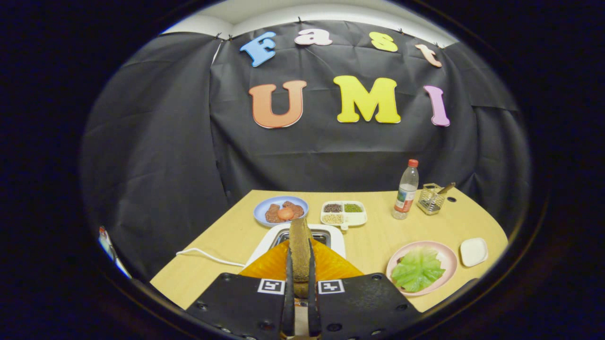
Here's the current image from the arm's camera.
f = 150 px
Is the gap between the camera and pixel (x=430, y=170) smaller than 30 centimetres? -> No.
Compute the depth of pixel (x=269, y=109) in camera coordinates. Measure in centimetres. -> Along the camera's viewing axis, pixel (x=269, y=109) is 73 centimetres out.
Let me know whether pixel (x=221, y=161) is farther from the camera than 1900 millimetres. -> No.
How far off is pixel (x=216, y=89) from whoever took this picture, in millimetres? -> From the lens, pixel (x=216, y=89) is about 616 millimetres away.
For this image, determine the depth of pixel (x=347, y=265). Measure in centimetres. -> Pixel (x=347, y=265) appears at a camera distance of 9 centimetres.
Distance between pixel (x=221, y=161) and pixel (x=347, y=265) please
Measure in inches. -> Pixel (x=347, y=265) lies at a distance from pixel (x=221, y=161) of about 34 inches.
